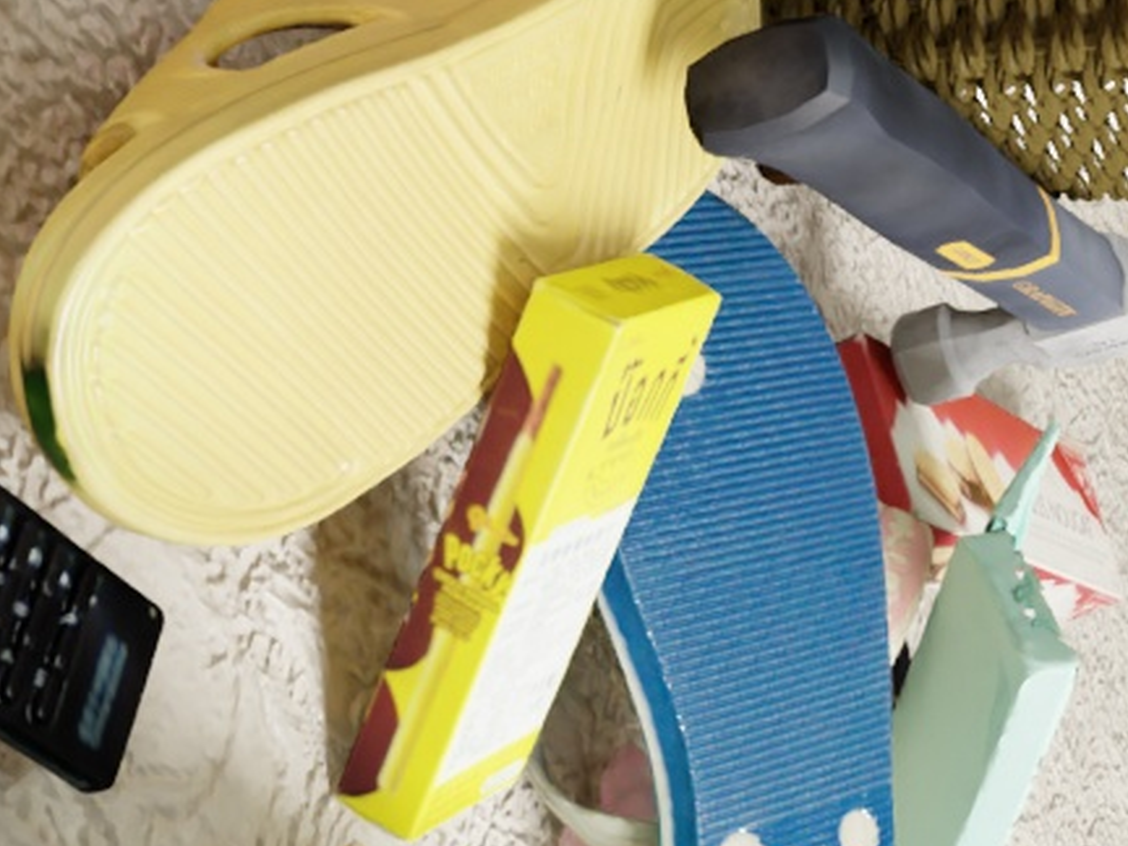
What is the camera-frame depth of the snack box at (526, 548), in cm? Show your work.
Edge pixels: (648, 256), (411, 839)
Actual size across the view ≈ 15.7 cm
Apparent size = sqrt((648 - 411)^2 + (839 - 256)^2) = 629 px
Focal length ≈ 2400 px
Distance from the camera = focal length * actual size / apparent size = 2400 * 15.7 / 629 = 59.9 cm
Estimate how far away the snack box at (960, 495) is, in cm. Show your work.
Edge pixels: (838, 344), (1121, 600)
Actual size across the view ≈ 15.4 cm
Apparent size = sqrt((1121 - 838)^2 + (600 - 344)^2) = 382 px
Distance from the camera = focal length * actual size / apparent size = 2400 * 15.4 / 382 = 96.8 cm
